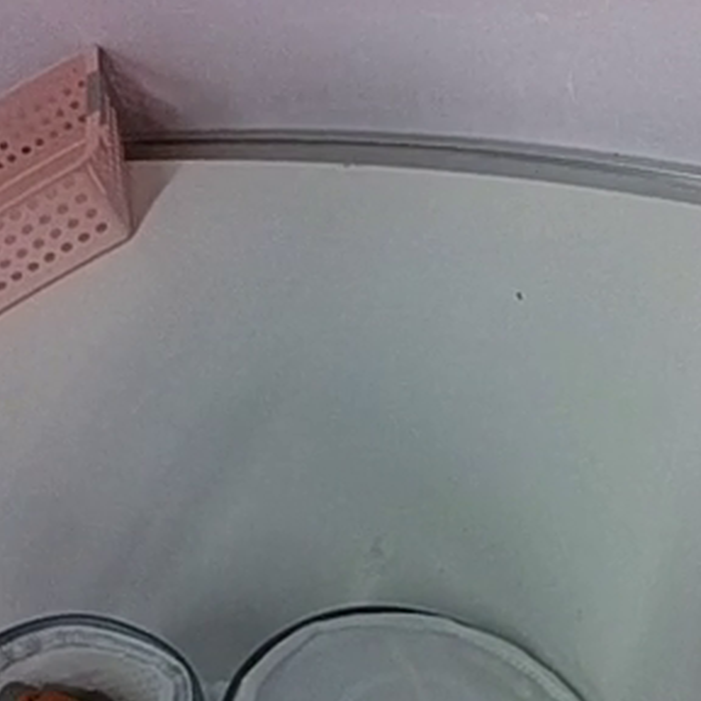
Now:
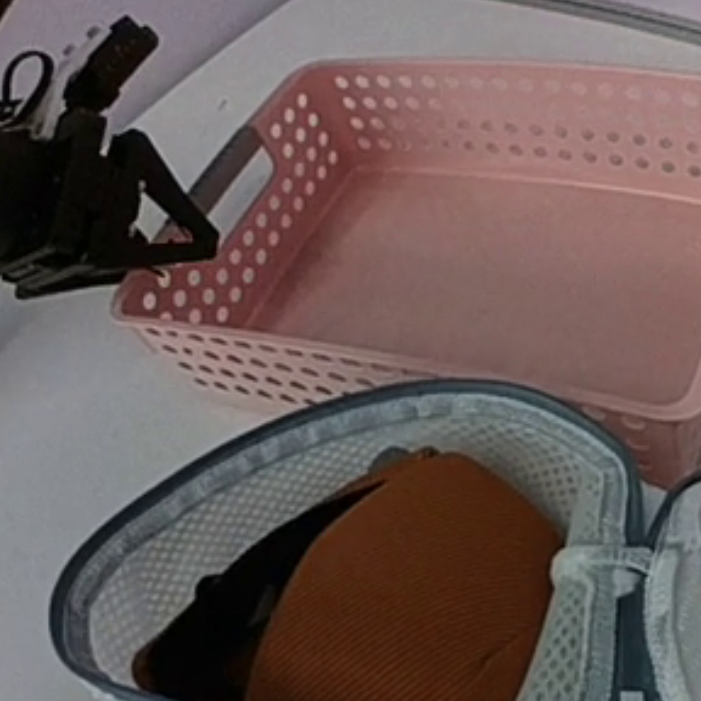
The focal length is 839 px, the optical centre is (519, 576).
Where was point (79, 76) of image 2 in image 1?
moved
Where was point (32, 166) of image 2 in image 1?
moved
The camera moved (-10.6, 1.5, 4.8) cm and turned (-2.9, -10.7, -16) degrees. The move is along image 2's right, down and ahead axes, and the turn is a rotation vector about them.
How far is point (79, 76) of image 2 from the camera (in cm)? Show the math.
Match in image 1: it moved, so can't triangulate
Depth ~ 31.1 cm
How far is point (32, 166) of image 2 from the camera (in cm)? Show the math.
Match in image 1: it moved, so can't triangulate
Depth ~ 28.5 cm
